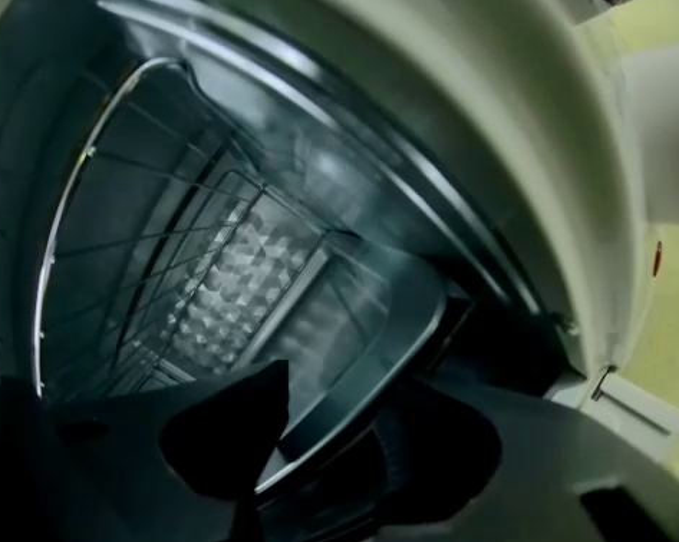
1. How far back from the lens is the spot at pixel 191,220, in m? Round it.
0.23 m.
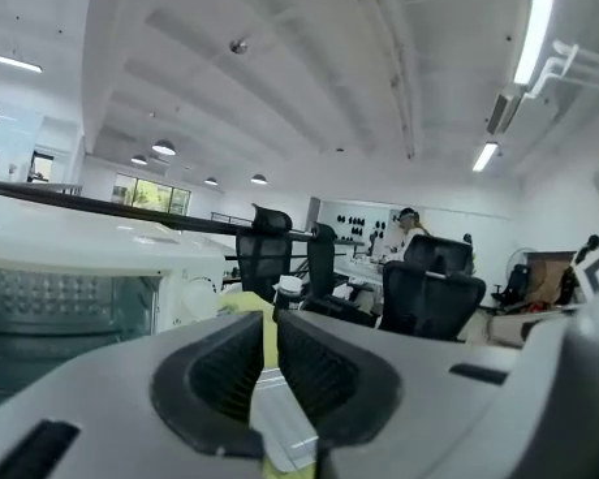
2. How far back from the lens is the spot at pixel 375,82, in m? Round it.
2.65 m.
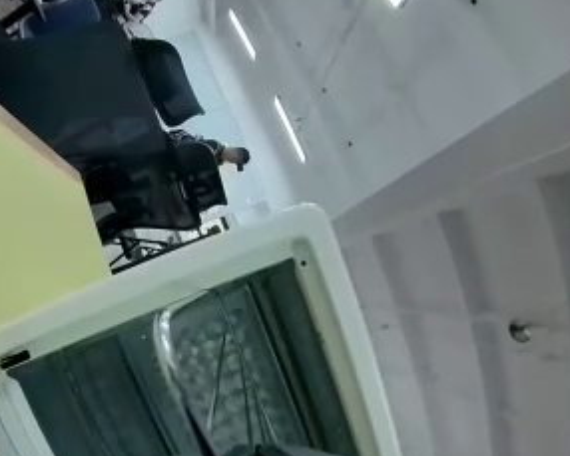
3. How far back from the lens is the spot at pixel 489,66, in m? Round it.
2.49 m.
